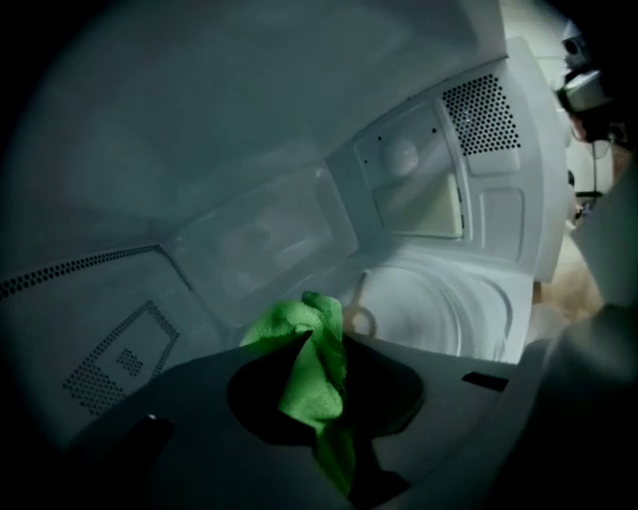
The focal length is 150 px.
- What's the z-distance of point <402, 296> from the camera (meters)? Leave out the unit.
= 0.152
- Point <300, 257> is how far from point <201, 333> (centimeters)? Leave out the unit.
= 19.4
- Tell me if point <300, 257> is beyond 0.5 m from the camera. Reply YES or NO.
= NO.
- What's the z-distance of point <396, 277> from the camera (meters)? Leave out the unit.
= 0.179
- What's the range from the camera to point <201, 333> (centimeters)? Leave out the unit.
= 16.1
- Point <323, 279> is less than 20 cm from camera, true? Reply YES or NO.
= NO.
